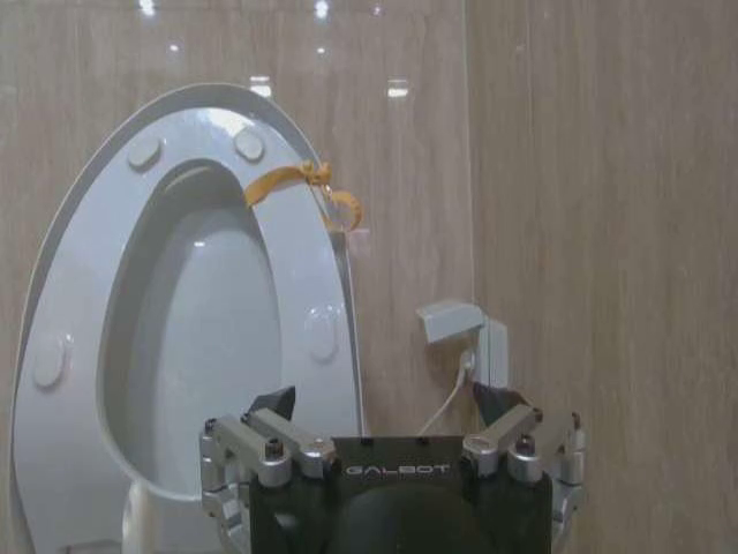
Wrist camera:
[request] Checking: how far is point (273, 36) from my camera right now?
[reply] 75.4 cm.
[request] depth of point (344, 121)
[reply] 76.7 cm, roughly.
[request] Depth check: which is nearer the camera, point (341, 59) or point (625, 234)?
[reply] Pretty sure it's point (625, 234).
[request] Point (142, 458) is how far from the camera?
[reply] It's 42.9 cm away.
[request] Can you see whether point (720, 174) or point (587, 331) is farther from the camera?
[reply] I'd go with point (587, 331).
[request] How far is point (344, 121) to point (720, 174)?
[reply] 61.3 cm
